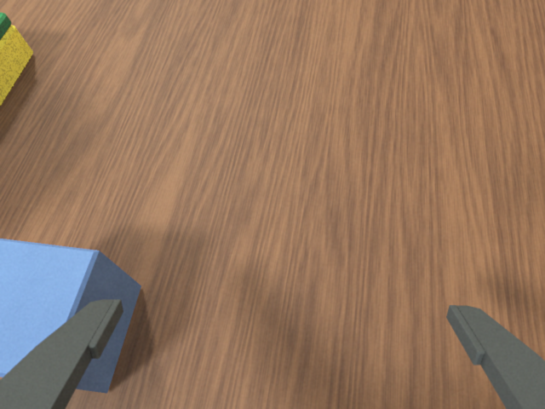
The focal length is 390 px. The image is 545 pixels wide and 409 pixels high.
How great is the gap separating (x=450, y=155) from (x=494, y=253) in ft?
0.147

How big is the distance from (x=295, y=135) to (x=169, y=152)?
0.186 ft

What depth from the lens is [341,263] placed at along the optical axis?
14.4cm

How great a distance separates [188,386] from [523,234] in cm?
13.1

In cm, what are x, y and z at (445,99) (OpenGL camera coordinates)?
(8.0, 4.8, -17.9)

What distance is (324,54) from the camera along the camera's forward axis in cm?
19.9

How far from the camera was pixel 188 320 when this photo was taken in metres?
0.137

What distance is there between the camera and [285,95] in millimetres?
186

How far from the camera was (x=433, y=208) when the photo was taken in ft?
0.499

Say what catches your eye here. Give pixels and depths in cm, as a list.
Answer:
- block (56, 296): 10.7 cm

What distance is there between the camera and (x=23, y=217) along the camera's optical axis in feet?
0.534

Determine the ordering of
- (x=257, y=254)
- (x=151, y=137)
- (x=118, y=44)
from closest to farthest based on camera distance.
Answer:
(x=257, y=254)
(x=151, y=137)
(x=118, y=44)

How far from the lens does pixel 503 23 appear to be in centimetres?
20.1

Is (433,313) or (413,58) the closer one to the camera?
(433,313)

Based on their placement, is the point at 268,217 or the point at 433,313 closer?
the point at 433,313

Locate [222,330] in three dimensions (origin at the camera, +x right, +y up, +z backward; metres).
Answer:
(-0.017, -0.044, -0.135)

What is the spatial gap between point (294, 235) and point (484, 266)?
0.069 metres

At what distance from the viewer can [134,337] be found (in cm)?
13.6
